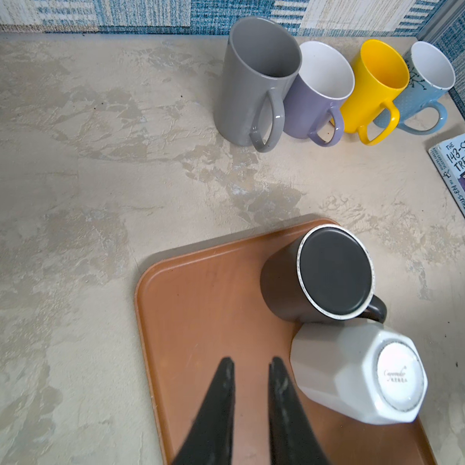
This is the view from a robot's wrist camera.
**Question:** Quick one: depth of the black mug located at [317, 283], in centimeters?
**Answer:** 22.3 centimeters.

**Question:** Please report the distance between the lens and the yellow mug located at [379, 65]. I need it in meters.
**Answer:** 0.382 meters.

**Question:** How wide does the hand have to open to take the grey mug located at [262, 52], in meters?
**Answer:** 0.072 meters.

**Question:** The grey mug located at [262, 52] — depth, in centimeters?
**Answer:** 30.7 centimeters.

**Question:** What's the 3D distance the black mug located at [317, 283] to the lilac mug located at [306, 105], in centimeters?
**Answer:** 21.9 centimeters.

